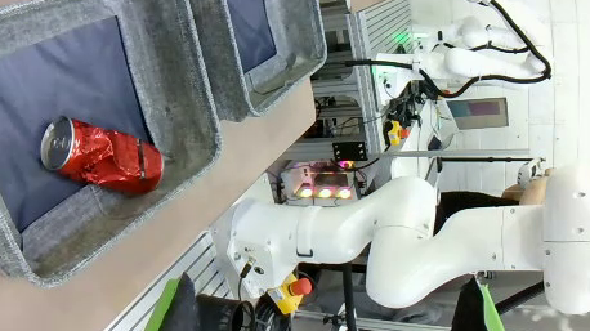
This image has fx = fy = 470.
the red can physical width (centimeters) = 5.9
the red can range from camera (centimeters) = 47.0
